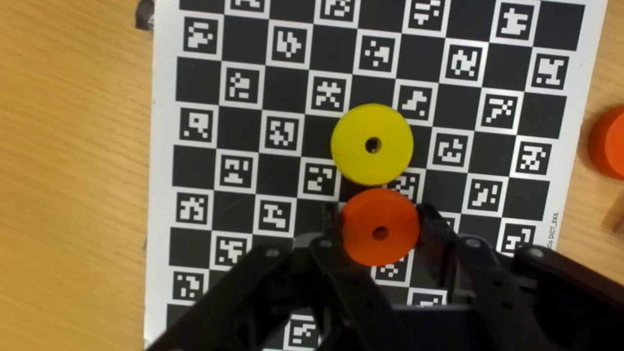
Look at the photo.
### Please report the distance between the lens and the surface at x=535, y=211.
Roughly 6.8 inches

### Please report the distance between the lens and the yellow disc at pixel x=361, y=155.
Roughly 6.2 inches

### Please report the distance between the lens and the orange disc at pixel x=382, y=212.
Roughly 6.1 inches

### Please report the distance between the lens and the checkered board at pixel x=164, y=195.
Roughly 6.7 inches

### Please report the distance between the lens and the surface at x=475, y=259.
Roughly 4.5 inches

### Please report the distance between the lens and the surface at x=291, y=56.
Roughly 6.4 inches

